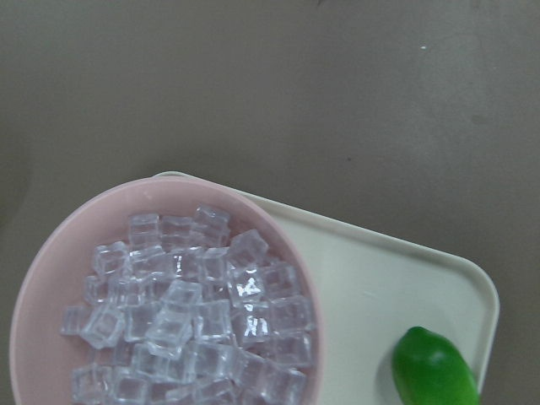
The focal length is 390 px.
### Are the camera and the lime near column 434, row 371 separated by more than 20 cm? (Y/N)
Y.

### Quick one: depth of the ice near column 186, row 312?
26.9 cm.

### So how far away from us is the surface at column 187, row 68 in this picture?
37.9 cm.

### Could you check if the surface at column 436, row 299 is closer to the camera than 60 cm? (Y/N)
Y.

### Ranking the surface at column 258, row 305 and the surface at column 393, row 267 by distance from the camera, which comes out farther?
The surface at column 393, row 267.

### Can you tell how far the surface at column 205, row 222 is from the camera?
28.5 cm.

